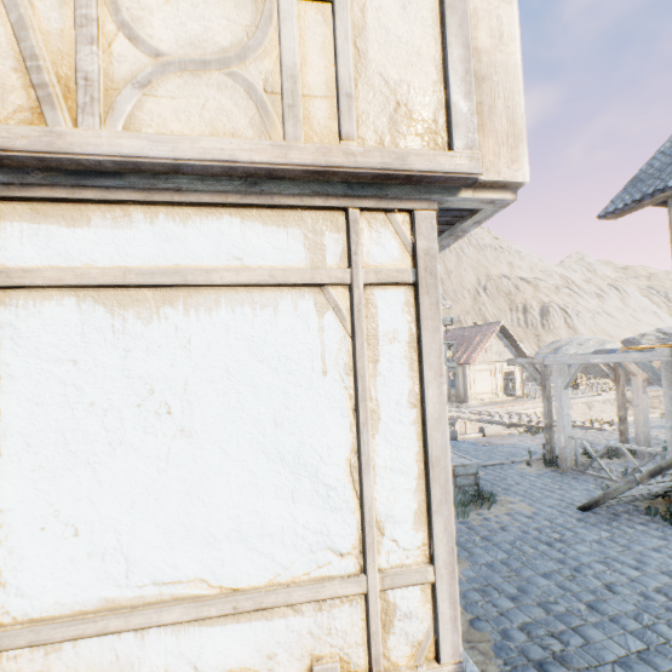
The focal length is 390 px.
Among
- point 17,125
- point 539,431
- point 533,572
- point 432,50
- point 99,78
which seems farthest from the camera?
point 539,431

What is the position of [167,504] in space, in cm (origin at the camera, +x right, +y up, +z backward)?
(-91, -92, -206)

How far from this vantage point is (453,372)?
97.4 feet

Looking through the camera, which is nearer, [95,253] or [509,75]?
[95,253]

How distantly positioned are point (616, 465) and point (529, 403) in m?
16.8

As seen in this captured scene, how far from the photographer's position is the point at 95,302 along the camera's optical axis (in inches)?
82.8

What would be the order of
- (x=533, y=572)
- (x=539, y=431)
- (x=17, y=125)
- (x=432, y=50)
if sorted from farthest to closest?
(x=539, y=431) → (x=533, y=572) → (x=432, y=50) → (x=17, y=125)

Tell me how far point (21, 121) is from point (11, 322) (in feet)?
3.23

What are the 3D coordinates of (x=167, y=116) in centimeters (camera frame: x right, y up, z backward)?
(-87, 113, -208)

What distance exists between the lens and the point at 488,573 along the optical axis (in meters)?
5.19

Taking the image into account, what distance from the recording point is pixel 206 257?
2.23 metres

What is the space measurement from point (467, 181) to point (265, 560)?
8.22 ft

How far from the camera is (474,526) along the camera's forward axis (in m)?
6.77

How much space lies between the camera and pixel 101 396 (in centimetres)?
206

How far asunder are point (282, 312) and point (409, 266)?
0.84m

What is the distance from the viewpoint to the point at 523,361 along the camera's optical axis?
11.4 meters

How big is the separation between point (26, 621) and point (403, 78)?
140 inches

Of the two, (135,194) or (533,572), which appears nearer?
(135,194)

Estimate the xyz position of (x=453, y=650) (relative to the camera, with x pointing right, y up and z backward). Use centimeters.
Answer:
(70, -188, -221)

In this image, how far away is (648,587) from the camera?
15.3 ft

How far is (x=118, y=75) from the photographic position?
6.73 ft

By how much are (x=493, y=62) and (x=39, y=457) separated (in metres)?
3.43

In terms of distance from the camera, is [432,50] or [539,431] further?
[539,431]
